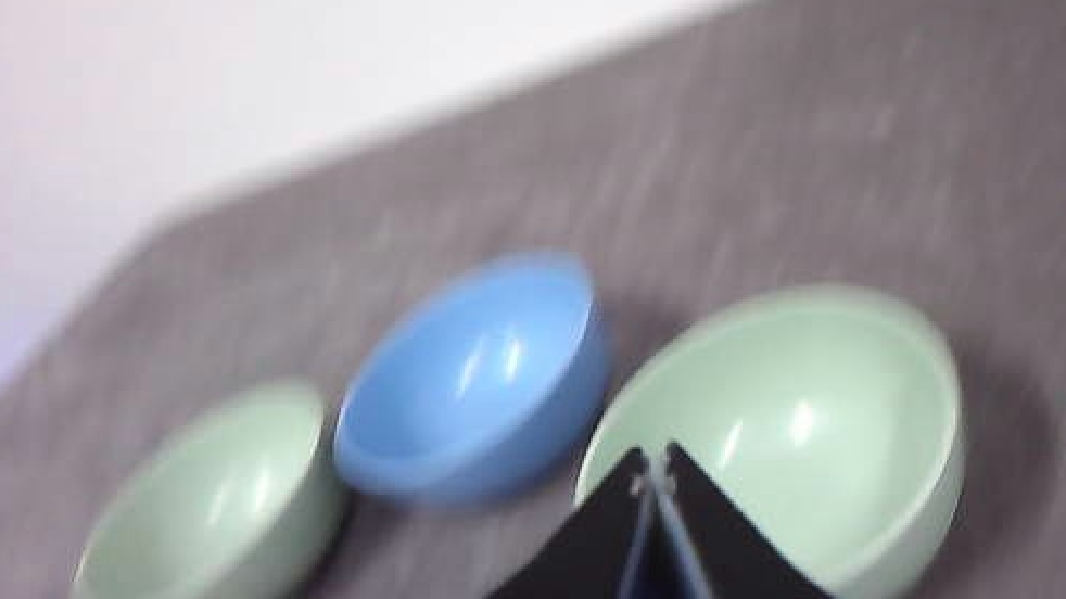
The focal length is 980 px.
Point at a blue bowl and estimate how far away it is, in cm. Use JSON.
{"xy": [478, 378], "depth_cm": 50.9}
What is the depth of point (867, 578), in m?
0.27
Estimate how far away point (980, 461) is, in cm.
34.3
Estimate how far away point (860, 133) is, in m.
0.54
